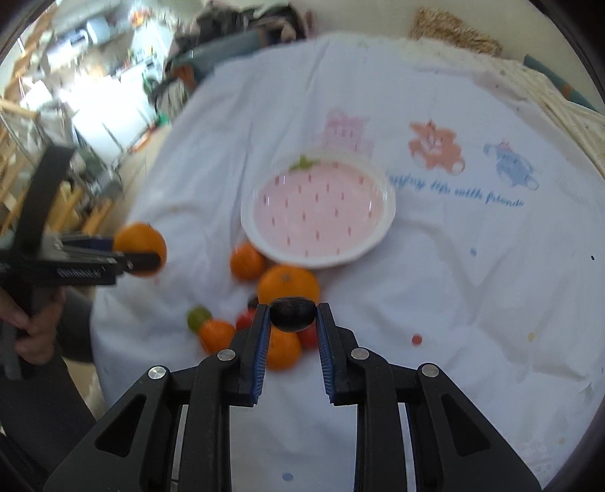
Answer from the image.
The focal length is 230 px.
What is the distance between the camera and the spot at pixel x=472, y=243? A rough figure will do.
Its depth is about 22 cm.
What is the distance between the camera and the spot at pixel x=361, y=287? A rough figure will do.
Its depth is about 24 cm.
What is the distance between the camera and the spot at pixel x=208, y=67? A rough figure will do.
Its depth is about 42 cm.
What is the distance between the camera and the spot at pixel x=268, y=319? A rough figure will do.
Its depth is about 11 cm.
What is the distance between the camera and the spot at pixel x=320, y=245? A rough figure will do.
Its depth is about 28 cm.
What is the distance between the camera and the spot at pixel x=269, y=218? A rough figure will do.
Its depth is about 31 cm.
